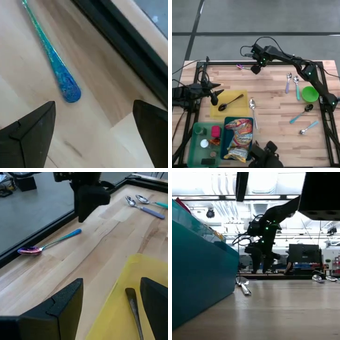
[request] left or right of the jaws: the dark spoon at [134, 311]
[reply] Right, as far as I can tell.
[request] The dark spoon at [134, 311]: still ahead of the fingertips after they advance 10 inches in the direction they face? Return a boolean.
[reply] False
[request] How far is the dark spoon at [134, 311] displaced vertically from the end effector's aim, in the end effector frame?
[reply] Move 4.8 inches down.
